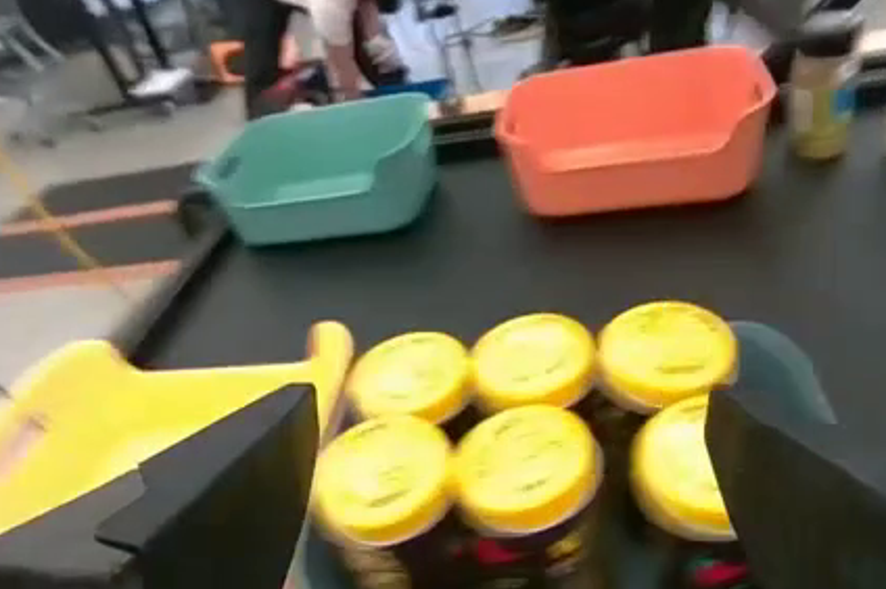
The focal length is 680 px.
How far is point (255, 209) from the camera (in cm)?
60.8
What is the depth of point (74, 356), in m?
0.411
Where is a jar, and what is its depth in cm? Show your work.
Position in the image: (533, 368)
Edges: (474, 366), (594, 356)
Size in the image = sqrt((594 - 474)**2 + (366 - 356)**2) = 120 px
Physical size ~ 4.9 cm
Depth = focal length * physical size / size in the image = 680 * 4.9 / 120 = 27.8 cm
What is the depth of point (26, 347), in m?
2.300
